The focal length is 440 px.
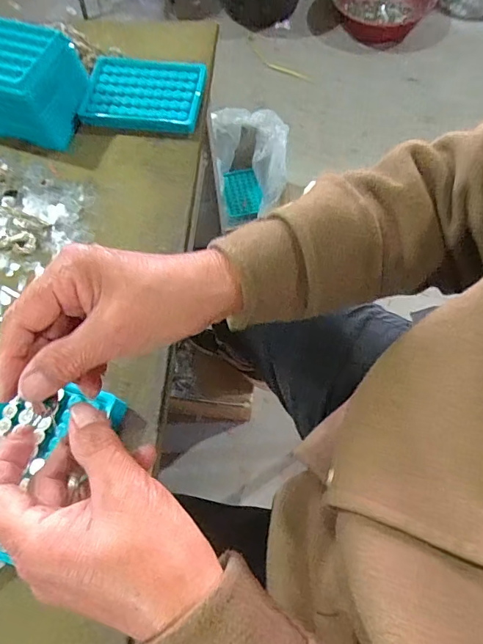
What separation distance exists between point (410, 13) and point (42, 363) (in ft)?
6.179

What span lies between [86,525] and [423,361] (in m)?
0.190

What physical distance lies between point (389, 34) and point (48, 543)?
1889 mm

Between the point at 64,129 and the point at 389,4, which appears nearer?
the point at 64,129

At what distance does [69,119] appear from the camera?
0.487 m

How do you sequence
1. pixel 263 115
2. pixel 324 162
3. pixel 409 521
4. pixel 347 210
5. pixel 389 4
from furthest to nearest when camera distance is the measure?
pixel 389 4 → pixel 324 162 → pixel 263 115 → pixel 347 210 → pixel 409 521

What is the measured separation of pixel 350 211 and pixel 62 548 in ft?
0.762

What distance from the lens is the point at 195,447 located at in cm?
105.0

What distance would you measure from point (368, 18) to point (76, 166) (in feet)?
5.356

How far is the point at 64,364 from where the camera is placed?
229mm

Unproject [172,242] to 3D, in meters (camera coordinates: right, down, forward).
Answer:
(-0.069, -0.080, 0.446)

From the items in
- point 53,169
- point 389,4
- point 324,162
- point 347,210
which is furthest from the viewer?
point 389,4

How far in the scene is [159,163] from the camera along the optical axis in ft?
1.591

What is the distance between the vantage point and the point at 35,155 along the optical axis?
48.6 centimetres

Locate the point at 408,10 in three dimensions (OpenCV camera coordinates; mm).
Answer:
(595, -1110, 1576)

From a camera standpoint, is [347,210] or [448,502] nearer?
[448,502]

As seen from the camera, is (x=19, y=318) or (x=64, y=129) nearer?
(x=19, y=318)

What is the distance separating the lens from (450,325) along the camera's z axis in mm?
227

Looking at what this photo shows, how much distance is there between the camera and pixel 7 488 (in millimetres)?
217

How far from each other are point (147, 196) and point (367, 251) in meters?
0.273

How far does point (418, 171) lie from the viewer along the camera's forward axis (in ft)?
0.942

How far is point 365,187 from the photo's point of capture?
0.292 m

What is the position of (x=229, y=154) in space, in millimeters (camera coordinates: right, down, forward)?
(-28, -393, 1036)
